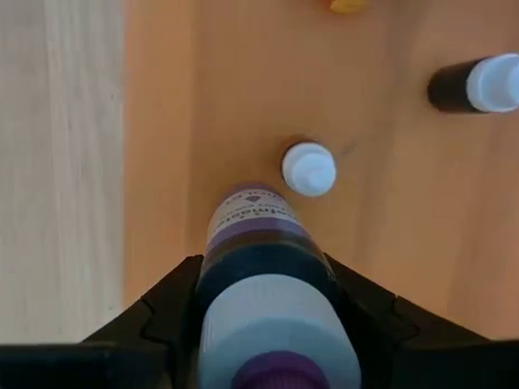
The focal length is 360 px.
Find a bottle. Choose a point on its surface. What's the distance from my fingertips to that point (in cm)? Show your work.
Where the fingertips would meet: pixel (252, 263), depth ~ 11.0 cm
Bottle: pixel (506, 81), depth ~ 11.5 cm
Ahead = object depth - fingertip depth = 11.5 - 11.0 = 0.5 cm
Right of the fingertips ~ 8.2 cm
Down from the fingertips ~ -5.7 cm
Straight-line distance = sqrt(ahead**2 + right**2 + down**2) = sqrt(0.5**2 + 8.2**2 + (-5.7)**2) = 10.0 cm
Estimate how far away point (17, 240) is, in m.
0.17
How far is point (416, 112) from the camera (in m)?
0.15
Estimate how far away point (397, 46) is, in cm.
14.1
